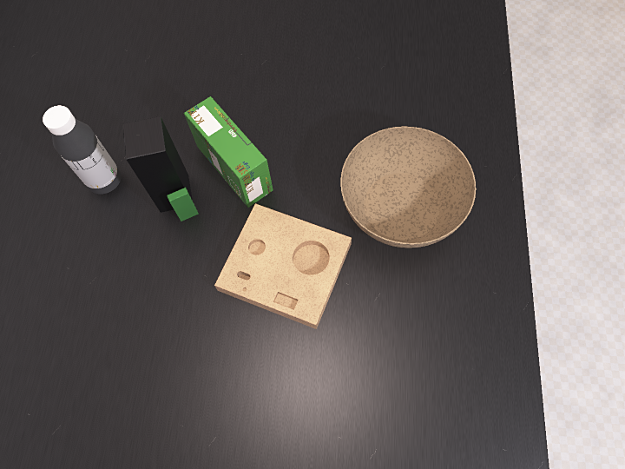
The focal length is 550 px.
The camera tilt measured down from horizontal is 66°.
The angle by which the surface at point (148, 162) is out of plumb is 0°.
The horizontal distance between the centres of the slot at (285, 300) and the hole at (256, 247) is 3 in.
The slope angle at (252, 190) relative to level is 90°.
